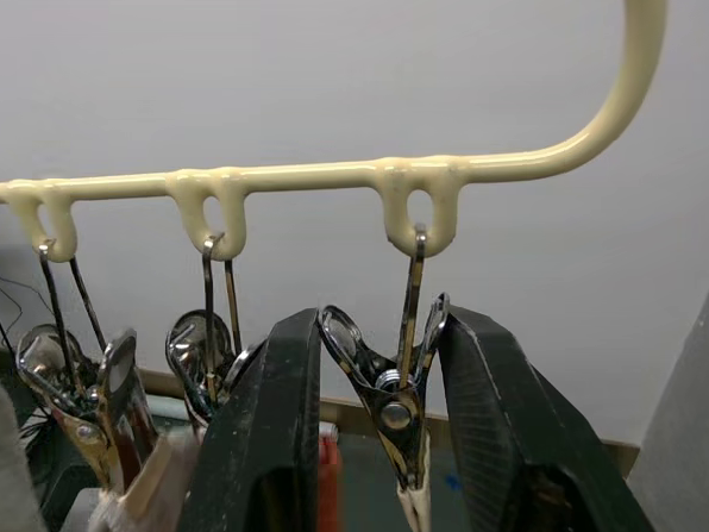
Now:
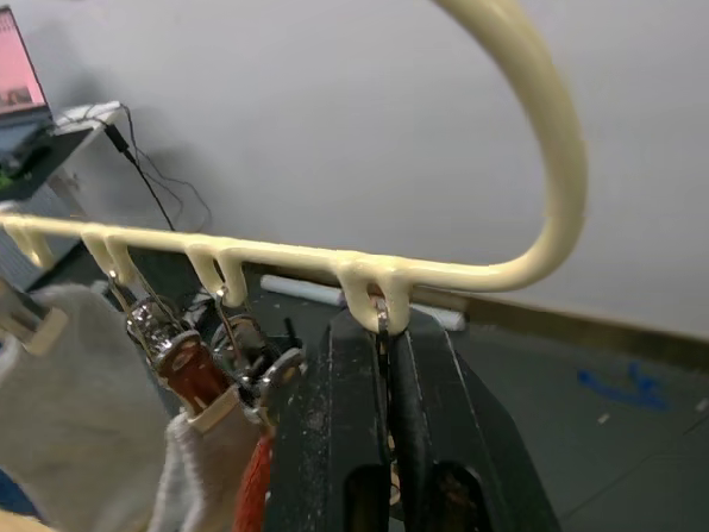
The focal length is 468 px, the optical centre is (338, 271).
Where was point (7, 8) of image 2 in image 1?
out of view
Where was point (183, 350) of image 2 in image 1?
moved
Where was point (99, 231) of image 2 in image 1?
moved
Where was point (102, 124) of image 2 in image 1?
out of view
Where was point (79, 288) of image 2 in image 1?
moved
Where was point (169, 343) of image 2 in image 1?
moved
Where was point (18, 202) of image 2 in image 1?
out of view
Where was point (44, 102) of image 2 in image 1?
out of view
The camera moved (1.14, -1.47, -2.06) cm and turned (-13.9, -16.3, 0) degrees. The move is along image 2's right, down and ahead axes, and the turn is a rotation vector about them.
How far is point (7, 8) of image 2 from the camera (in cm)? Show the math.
Same point in image 1: out of view, so can't triangulate
Depth by eye ≈ 97.0 cm
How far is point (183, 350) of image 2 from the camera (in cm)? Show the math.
Same point in image 1: it moved, so can't triangulate
Depth by eye ≈ 11.9 cm
